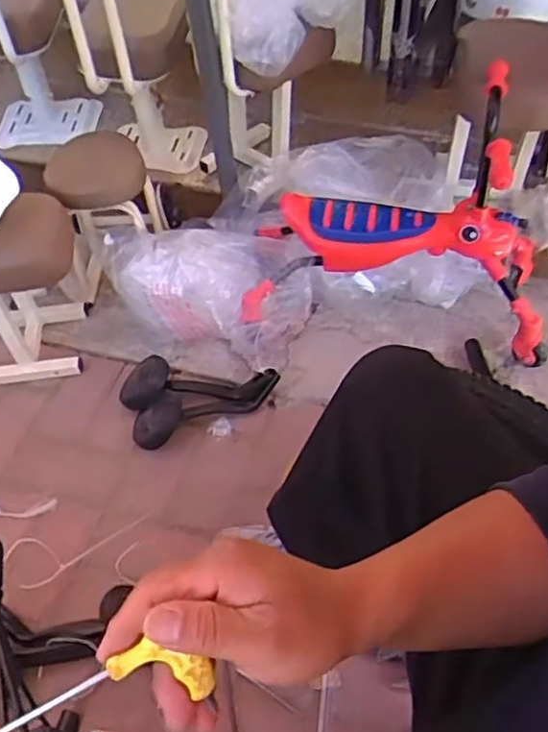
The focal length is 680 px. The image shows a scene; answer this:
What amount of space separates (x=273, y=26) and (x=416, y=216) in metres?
0.42

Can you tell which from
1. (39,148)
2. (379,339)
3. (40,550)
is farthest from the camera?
(39,148)

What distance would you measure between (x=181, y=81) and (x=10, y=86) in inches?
16.88

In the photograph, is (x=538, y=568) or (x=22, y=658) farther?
(x=22, y=658)

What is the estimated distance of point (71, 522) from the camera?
111.7 centimetres

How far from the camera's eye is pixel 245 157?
1.55 meters

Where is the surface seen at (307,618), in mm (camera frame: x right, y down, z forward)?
(17, 131, 350)

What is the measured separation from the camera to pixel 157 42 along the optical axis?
4.465ft

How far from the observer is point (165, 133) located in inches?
62.58

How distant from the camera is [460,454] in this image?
0.66 meters

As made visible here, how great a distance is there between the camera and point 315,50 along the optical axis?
1345mm

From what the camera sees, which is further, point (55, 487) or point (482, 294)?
point (482, 294)

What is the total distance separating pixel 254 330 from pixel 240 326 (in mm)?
37

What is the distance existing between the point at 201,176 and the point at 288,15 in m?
0.40

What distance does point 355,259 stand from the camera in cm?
122.3

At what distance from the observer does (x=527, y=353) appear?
48.00 inches

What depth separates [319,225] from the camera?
1.22m

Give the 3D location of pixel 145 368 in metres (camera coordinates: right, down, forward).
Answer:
(-0.237, 0.005, 1.259)

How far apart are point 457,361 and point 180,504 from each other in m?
0.60

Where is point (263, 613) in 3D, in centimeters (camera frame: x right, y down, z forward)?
(-0.5, 12.5, 34.2)

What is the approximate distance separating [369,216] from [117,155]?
0.48 metres

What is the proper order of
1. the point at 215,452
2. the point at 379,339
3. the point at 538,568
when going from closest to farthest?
the point at 538,568
the point at 215,452
the point at 379,339

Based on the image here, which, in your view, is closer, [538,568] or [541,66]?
[538,568]
